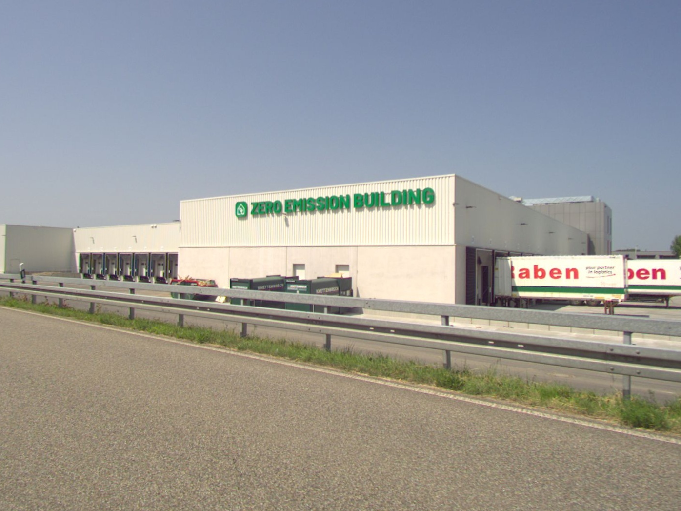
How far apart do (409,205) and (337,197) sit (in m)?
5.34

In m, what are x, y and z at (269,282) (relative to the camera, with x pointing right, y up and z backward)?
(-4.63, -1.74, -31.48)

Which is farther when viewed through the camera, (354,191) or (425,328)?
(354,191)

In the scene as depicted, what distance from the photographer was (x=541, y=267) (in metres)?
32.7

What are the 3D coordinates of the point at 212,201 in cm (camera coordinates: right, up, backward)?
(-1088, 445, -4036)

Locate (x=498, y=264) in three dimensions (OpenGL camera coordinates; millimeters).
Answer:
(10537, -597, -33986)

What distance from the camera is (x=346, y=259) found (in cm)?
3304

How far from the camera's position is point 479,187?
3350 cm

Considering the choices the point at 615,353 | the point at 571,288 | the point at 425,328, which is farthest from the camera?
the point at 571,288

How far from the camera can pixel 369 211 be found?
32320mm

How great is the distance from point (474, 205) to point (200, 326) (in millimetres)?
18905

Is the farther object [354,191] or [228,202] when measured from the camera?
[228,202]

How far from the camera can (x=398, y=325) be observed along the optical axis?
2767cm

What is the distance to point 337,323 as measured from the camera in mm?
28497

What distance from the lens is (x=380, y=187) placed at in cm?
3193

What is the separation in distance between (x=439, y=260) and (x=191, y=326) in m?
14.8

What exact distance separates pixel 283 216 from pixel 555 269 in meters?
18.6

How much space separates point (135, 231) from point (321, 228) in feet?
158

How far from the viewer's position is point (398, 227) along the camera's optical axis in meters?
31.2

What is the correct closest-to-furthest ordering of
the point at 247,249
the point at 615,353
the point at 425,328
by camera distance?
the point at 615,353 < the point at 425,328 < the point at 247,249

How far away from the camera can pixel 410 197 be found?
30.7 metres

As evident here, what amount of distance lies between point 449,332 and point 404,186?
994 centimetres

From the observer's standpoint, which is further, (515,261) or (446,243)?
(515,261)
